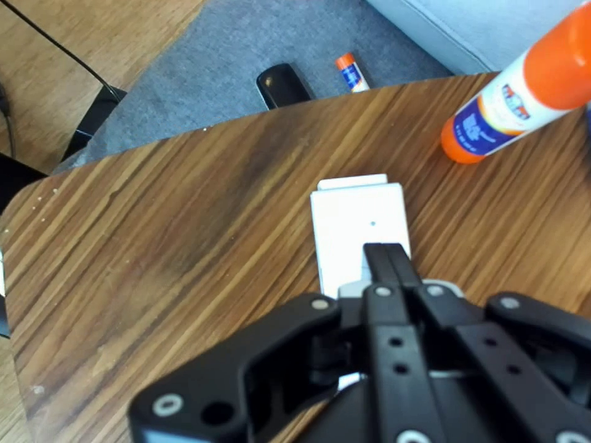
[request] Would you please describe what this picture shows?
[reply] A black gripper reaches over a white object on a brown wood-grain table, with an orange, white and blue glue stick nearby and a few items on a grey surface beyond the table.
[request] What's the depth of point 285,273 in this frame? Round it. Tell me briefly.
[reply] Close to 0.22 m.
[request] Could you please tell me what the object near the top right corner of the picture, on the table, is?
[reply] A glue stick.
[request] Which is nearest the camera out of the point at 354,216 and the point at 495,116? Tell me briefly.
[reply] Looks like the point at 495,116.
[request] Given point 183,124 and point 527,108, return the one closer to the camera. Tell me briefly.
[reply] Going with point 527,108.
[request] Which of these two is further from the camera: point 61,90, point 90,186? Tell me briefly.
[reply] Probably point 61,90.
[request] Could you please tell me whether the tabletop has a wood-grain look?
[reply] Yes, it does.
